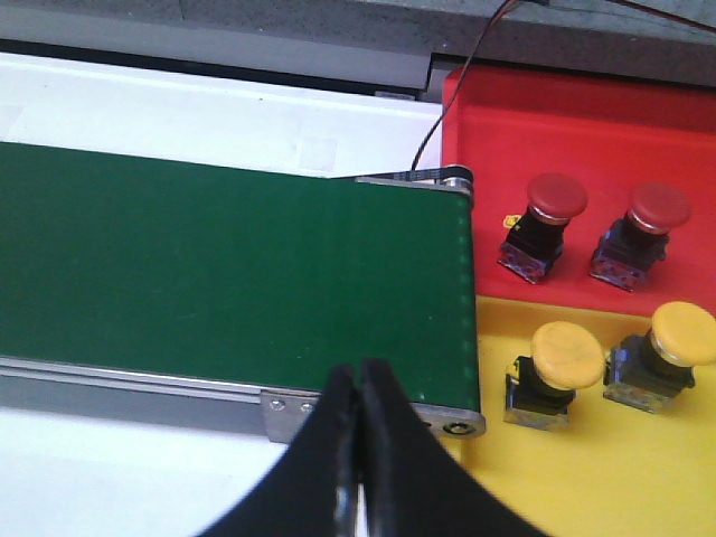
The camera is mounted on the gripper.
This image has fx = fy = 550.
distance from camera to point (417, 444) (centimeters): 8.0
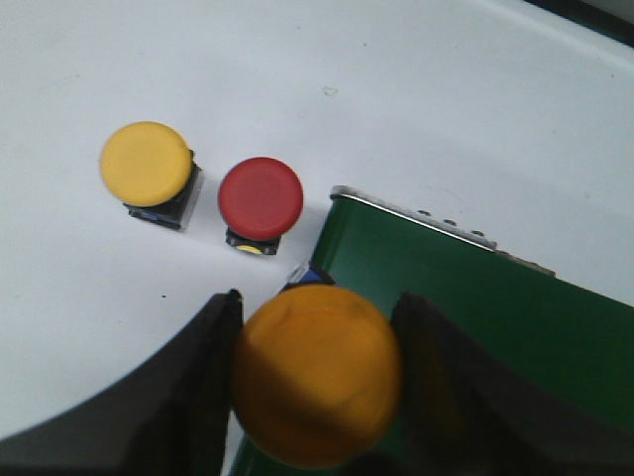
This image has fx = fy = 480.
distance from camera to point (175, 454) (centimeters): 7.5
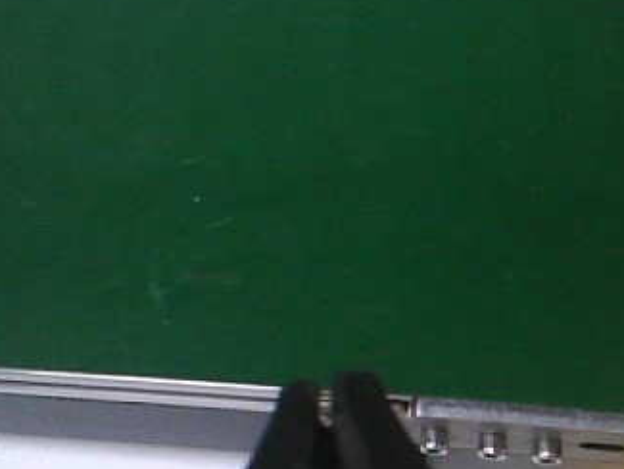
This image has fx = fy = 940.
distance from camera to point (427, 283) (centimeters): 25.6
